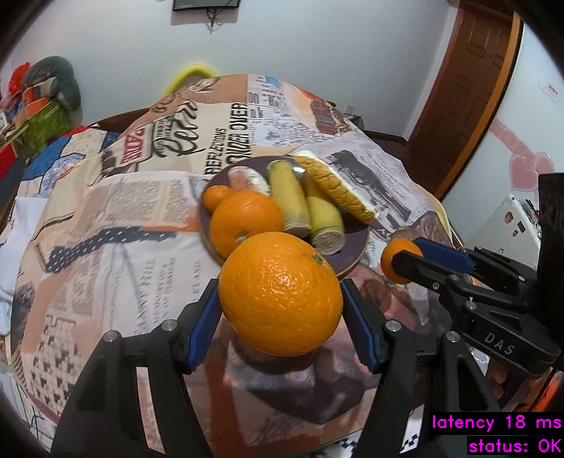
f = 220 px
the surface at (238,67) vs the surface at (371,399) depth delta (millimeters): 1006
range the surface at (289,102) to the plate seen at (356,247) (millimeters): 515
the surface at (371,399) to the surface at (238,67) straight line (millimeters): 1611
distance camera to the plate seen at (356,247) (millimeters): 219
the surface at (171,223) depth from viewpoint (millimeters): 209
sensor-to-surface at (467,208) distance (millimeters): 964
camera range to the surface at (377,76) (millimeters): 1403
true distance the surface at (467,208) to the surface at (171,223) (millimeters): 1465
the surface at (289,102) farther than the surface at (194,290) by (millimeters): 388
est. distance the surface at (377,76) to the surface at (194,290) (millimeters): 2035
